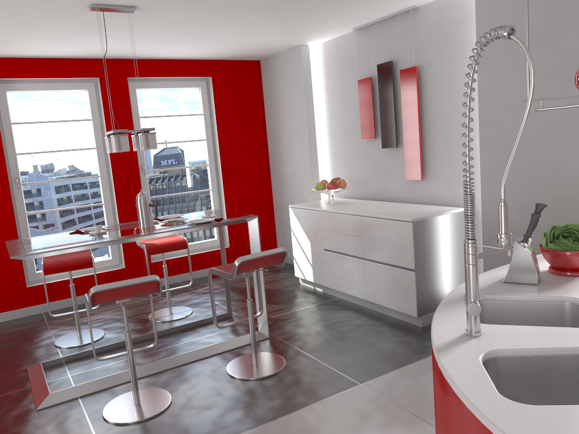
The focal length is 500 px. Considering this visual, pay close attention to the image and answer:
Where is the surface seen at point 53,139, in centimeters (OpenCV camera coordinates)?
(-250, -82, 531)

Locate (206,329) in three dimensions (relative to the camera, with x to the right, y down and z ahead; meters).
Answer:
(-0.72, 0.98, 4.36)

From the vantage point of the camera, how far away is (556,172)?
10.8ft

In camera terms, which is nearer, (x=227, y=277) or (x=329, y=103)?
(x=227, y=277)

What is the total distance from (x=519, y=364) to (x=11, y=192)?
5.14 m

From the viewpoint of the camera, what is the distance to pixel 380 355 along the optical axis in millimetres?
3544

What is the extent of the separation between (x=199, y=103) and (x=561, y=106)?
4.65 meters

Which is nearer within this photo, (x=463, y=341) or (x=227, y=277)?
(x=463, y=341)

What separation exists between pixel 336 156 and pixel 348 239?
1.41m

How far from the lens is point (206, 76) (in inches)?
236

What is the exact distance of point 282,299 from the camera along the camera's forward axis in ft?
16.4

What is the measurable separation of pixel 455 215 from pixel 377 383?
163cm

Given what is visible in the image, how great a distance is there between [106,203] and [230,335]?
2.43 meters

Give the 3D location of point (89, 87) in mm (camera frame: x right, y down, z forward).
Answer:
(-2166, -1400, 5435)

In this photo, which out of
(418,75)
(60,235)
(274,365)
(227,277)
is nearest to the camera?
(227,277)

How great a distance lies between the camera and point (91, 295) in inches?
107

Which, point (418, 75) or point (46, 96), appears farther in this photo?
point (46, 96)

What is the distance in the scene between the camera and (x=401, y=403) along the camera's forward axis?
289 centimetres

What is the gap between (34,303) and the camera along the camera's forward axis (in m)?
5.23

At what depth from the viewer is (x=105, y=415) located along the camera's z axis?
3018 mm

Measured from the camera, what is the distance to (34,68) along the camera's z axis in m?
5.05

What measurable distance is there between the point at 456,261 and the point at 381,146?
1.39m

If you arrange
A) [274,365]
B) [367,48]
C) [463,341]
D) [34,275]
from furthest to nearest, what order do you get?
[34,275] > [367,48] > [274,365] > [463,341]
